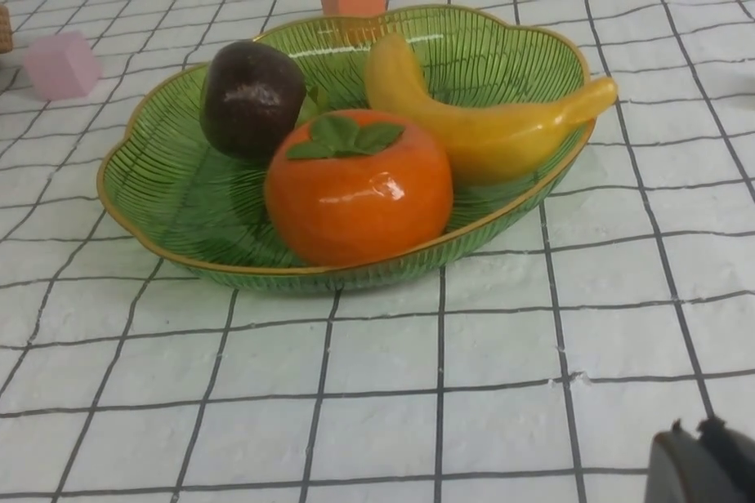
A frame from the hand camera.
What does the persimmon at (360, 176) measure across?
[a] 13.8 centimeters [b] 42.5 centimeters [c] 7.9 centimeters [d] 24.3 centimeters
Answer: [c] 7.9 centimeters
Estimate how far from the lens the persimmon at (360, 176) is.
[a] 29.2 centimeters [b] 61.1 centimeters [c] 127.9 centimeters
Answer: [a] 29.2 centimeters
